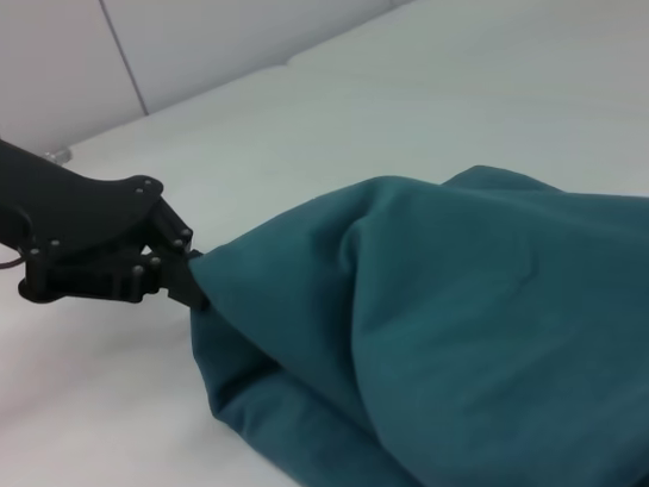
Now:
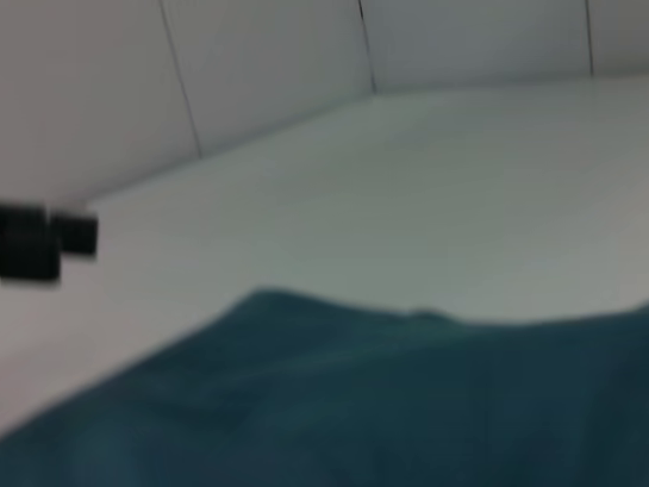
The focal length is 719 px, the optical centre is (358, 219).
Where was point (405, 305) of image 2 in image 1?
[561, 176]
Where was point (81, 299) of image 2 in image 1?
[276, 143]
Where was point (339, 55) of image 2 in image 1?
out of view
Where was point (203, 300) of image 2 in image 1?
[377, 154]
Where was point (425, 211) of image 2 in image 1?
[603, 68]
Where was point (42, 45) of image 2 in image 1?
out of view
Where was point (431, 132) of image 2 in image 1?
out of view
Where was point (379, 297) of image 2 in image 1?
[538, 164]
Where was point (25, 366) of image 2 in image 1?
[233, 203]
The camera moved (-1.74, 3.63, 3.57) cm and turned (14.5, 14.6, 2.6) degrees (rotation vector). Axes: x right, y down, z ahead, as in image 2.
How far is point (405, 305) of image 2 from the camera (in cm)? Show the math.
In image 1: (561, 176)
Lens distortion: small
With the camera's turn undone = (561, 176) rotated by (-14.5, -14.6, -2.6) degrees = (375, 354)
Disparity in y = 354 - 305 = 49 px
Pixels from centre = 354 - 219 = 135 px
Depth = (focal length * move down - pixels from centre * move ahead) / disparity = (719 * 3.63 - 135 * 3.57) / 49 = (2609.97 - 481.95) / 49 = 2128.02 / 49 = 43.4 cm
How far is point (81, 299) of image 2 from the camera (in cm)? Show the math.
In image 1: (276, 143)
Lens distortion: small
With the camera's turn undone = (276, 143) rotated by (-14.5, -14.6, -2.6) degrees = (79, 337)
Disparity in y = 337 - 299 = 38 px
Pixels from centre = 337 - 219 = 118 px
Depth = (focal length * move down - pixels from centre * move ahead) / disparity = (719 * 3.63 - 118 * 3.57) / 38 = (2609.97 - 421.26) / 38 = 2188.71 / 38 = 57.6 cm
